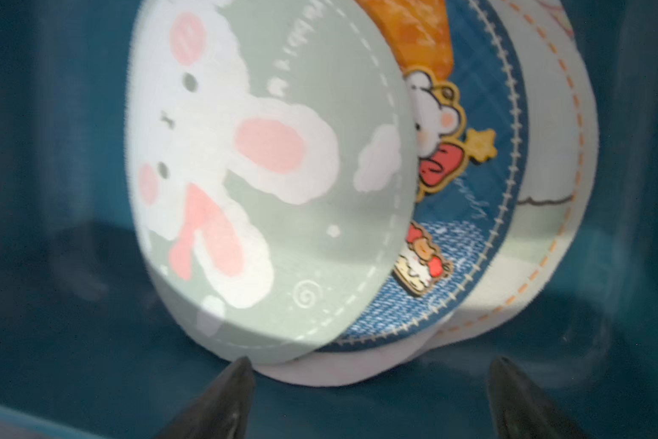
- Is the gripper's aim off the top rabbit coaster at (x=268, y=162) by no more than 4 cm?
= no
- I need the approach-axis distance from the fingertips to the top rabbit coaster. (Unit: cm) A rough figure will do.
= 6
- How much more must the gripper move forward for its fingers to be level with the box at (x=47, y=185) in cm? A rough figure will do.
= 10
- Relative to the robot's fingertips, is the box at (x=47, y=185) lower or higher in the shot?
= higher
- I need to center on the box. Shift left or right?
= left
